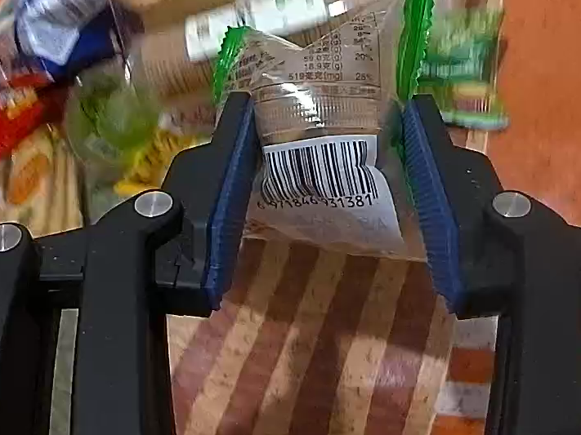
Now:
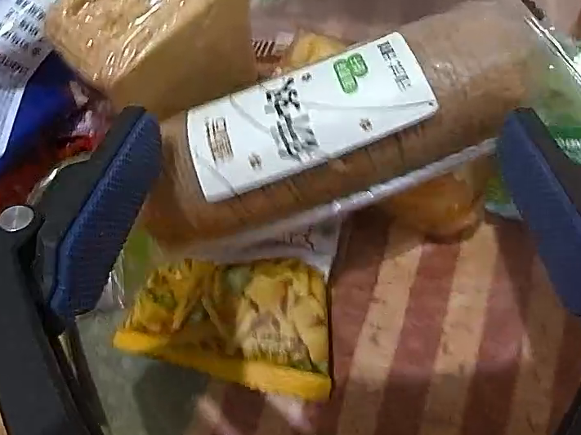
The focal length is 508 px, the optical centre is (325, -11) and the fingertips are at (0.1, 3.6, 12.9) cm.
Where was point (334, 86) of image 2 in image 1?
[272, 4]
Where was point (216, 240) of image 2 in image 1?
[194, 96]
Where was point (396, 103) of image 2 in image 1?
[305, 11]
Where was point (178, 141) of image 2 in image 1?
[180, 33]
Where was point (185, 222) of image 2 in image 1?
[177, 81]
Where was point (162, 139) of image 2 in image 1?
[172, 32]
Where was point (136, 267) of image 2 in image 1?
[144, 125]
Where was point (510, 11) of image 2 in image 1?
out of view
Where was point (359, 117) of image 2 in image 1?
[282, 18]
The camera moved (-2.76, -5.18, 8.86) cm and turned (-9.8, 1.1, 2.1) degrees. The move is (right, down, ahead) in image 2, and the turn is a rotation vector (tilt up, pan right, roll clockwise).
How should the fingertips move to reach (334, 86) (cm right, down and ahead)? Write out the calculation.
Match in image 1: (272, 4)
Lens distortion: small
With the camera's turn undone = (272, 4) rotated by (9.8, -1.1, -2.1) degrees = (261, -81)
Parallax in y = -81 - 86 = -167 px
Pixels from centre = -81 - (-11) = -70 px
Depth = (focal length * move down - pixels from centre * move ahead) / parallax = (508 * (-5.18) - (-70) * 8.86) / (-167) = (-2631.44 - (-620.2)) / (-167) = -2011.24 / (-167) = 12.0 cm
Right of the camera = (x - centre x) * depth / focal length = (334 - 325) * 12.0 / 508 = 0.2 cm
Down from the camera = (y - centre y) * depth / focal length = (86 - (-11)) * 12.0 / 508 = 2.3 cm
From the fingertips = (right, down, depth) - fingertips = (0.2, 2.3, 12.0) - (0.1, 3.6, 12.9) = (0.1, -1.3, -0.9) cm
Between the fingers? maybe
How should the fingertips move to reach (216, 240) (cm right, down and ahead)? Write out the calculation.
Match in image 1: (194, 96)
Lens distortion: too large to triangulate
Depth ~ 11.2 cm
Right of the camera ~ -2.7 cm
Down from the camera ~ 6.2 cm
From the fingertips = (right, down, depth) - fingertips = (-2.7, 6.2, 11.2) - (0.1, 3.6, 12.9) = (-2.8, 2.6, -1.7) cm
Between the fingers? no
